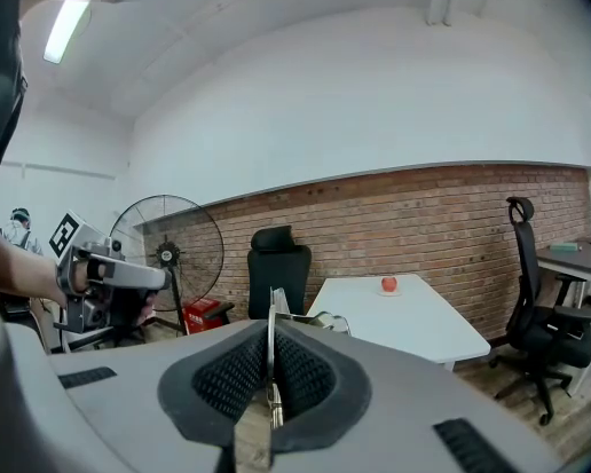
Range to the spot at pixel <283, 255>, in centimeters? -> Around 122 centimetres.
How far from the camera would you say the spot at pixel <376, 323> is, in centimeters? -> Around 59 centimetres.
What's the depth to the spot at pixel <297, 166>, in centimeters? -> Around 115 centimetres.
The spot at pixel <252, 292> or the spot at pixel <414, 138>: which one is farther away from the camera? -> The spot at pixel <252, 292>.
